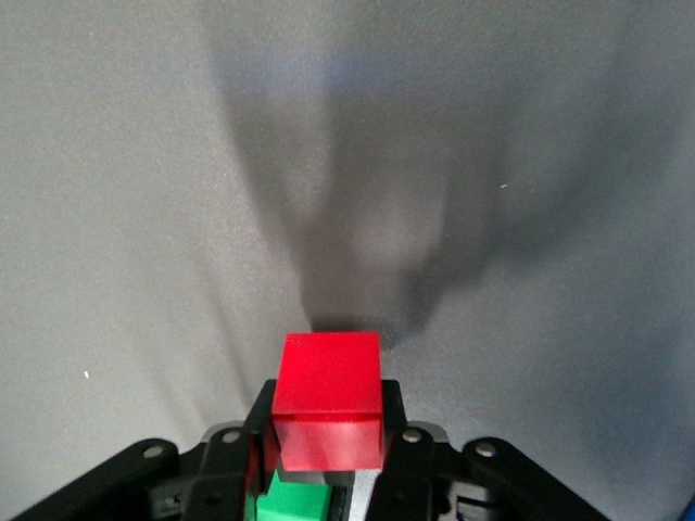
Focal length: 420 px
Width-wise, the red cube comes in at three centimetres.
